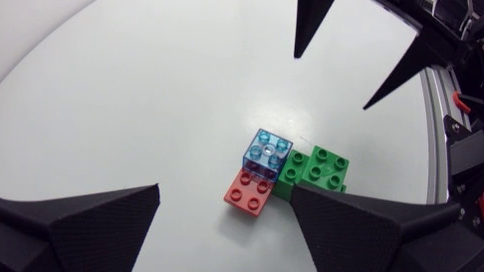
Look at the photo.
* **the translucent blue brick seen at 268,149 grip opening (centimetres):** 3.2
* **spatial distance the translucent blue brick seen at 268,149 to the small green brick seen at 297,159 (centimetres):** 2.6
